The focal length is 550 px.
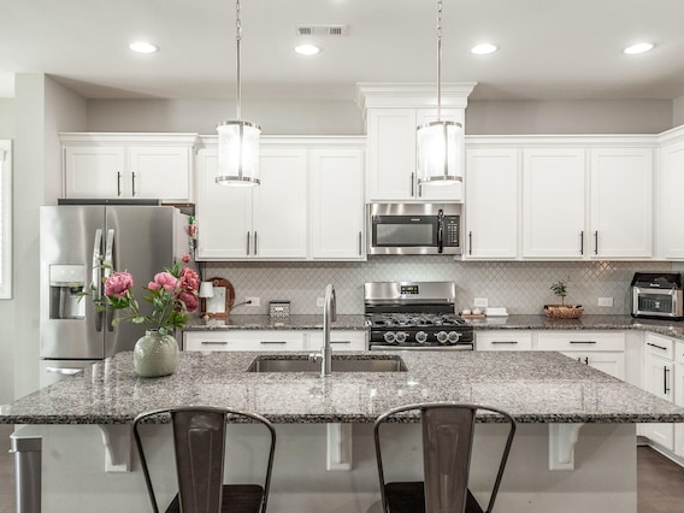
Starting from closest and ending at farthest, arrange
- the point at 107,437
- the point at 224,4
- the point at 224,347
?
the point at 107,437 → the point at 224,4 → the point at 224,347

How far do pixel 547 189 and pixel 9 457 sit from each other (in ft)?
14.9

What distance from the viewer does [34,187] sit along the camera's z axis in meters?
4.10

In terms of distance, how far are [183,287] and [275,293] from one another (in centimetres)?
252

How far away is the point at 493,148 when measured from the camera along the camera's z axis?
437 cm

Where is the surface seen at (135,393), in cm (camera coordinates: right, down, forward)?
(-77, 51, 203)

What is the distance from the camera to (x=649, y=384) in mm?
3914

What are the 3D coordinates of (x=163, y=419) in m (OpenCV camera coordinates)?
(-0.57, 0.52, 1.74)

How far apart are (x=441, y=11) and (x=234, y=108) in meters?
2.31

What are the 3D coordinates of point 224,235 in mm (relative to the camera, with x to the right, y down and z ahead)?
(-945, -170, 4407)

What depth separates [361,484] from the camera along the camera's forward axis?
2103 millimetres

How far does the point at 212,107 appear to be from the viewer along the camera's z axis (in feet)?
15.5

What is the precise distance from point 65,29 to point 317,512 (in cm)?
302

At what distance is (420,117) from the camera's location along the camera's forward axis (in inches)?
169

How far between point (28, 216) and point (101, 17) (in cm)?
177

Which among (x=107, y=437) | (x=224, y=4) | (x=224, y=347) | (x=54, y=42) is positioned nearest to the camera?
(x=107, y=437)

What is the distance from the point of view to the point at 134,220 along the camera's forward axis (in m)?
3.83

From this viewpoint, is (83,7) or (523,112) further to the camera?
(523,112)

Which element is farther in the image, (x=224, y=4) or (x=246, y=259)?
(x=246, y=259)

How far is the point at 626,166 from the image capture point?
437cm

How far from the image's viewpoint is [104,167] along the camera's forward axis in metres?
4.34

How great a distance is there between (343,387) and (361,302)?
2639 mm
